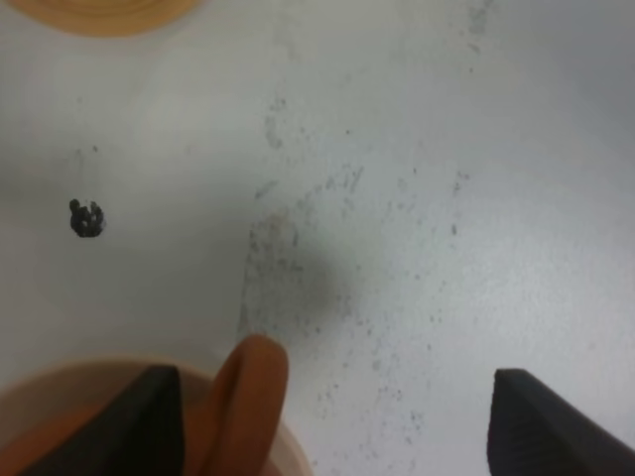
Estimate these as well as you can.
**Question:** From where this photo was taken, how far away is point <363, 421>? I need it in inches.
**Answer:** It's about 7.4in away.

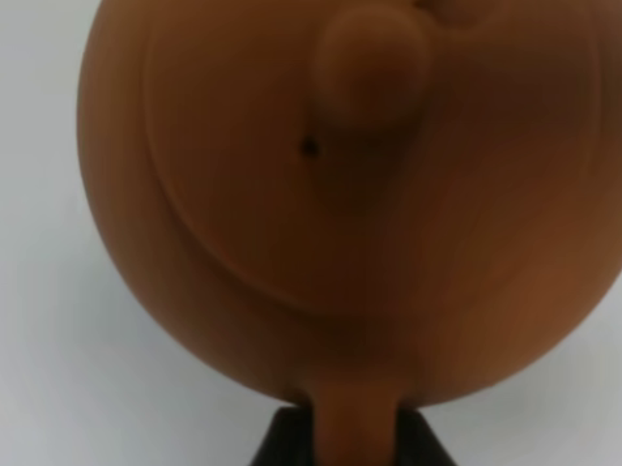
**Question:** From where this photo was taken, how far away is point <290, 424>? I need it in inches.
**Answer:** It's about 3.9in away.

